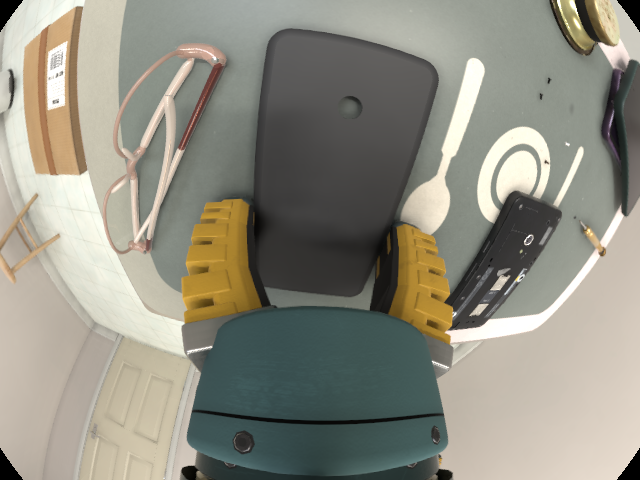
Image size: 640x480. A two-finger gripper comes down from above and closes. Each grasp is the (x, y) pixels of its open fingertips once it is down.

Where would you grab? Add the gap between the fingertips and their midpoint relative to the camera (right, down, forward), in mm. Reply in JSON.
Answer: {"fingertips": [[127, 136], [194, 156]], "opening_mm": 45, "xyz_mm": [-81, -47, 88]}

